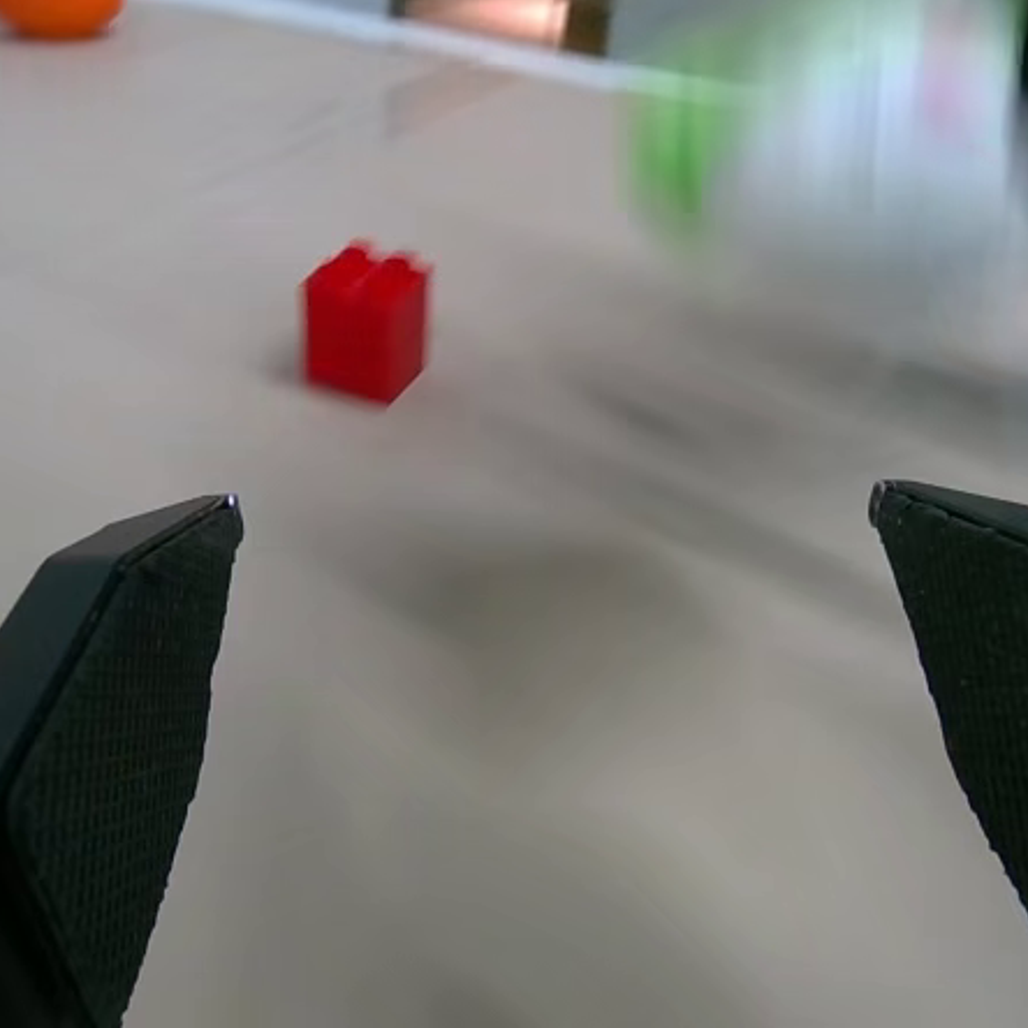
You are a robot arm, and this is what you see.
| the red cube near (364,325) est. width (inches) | 1.5 |
